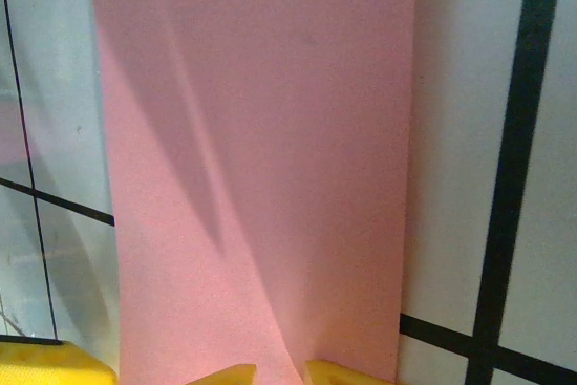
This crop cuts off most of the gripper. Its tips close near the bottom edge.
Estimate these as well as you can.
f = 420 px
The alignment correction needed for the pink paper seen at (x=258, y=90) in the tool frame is 0.005 metres to the left and 0.060 metres up.
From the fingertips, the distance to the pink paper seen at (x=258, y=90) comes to 0.064 metres.
